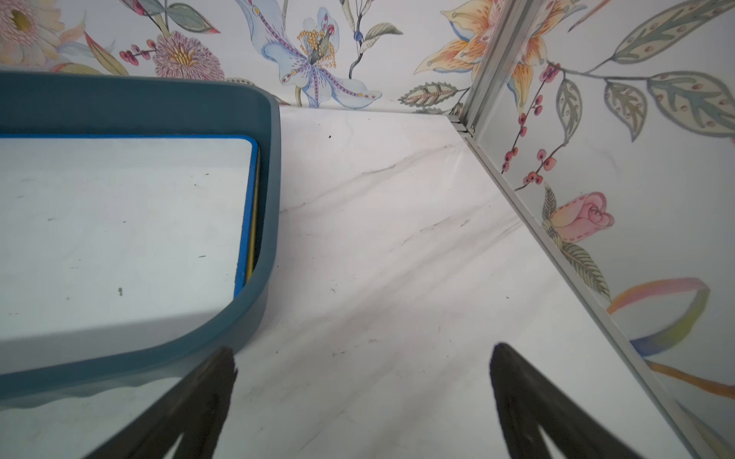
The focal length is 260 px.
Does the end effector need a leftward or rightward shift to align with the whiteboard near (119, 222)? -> left
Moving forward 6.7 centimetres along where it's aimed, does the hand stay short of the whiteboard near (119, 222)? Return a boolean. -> True
